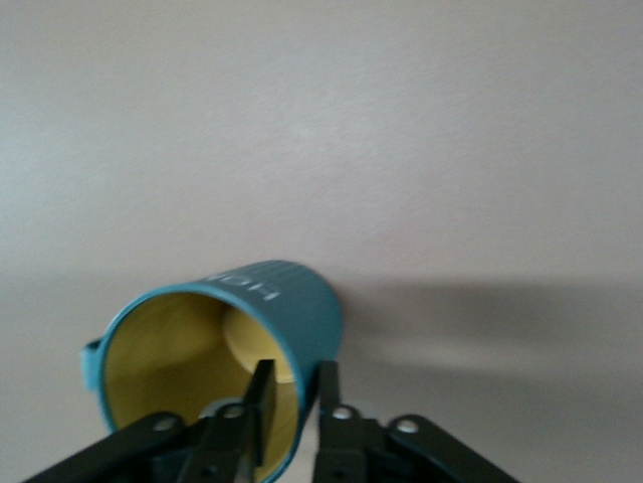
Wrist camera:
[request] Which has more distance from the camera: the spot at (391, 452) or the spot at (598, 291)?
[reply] spot at (598, 291)
